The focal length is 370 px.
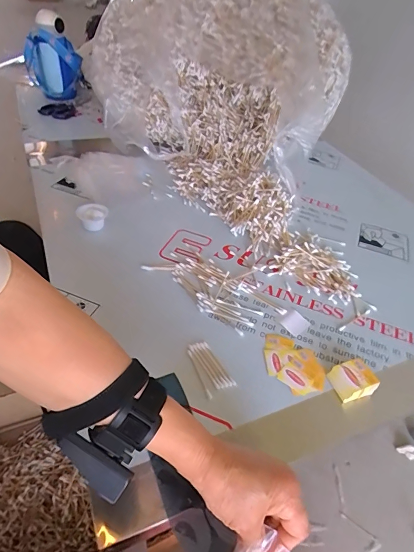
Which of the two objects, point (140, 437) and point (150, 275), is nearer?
point (140, 437)

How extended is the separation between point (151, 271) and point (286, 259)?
0.228 m

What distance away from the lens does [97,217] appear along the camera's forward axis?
63.4 centimetres

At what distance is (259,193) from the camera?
0.684 m

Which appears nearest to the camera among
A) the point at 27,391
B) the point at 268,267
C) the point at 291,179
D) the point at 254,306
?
the point at 27,391

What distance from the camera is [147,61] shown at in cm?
78.3

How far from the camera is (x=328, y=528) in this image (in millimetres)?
743

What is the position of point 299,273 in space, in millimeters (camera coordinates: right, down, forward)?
(155, -4, 614)

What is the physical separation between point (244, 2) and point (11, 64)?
0.832m

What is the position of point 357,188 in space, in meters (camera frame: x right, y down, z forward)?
(0.368, -0.214, 0.895)

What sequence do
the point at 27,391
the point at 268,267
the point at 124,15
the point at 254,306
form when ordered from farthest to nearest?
the point at 124,15, the point at 268,267, the point at 254,306, the point at 27,391

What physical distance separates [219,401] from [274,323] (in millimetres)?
154

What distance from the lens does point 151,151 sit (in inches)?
30.53

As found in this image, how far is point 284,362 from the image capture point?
0.486 m

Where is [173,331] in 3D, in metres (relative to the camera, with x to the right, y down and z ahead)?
(-0.047, 0.076, 0.508)

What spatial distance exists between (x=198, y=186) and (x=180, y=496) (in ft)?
1.853

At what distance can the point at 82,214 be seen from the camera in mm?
634

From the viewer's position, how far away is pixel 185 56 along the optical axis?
0.820 meters

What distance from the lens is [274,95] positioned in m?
0.748

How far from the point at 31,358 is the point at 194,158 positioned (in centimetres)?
67.2

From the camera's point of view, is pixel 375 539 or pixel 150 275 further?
pixel 375 539

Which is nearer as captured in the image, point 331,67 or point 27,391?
point 27,391

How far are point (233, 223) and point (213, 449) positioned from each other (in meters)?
0.450
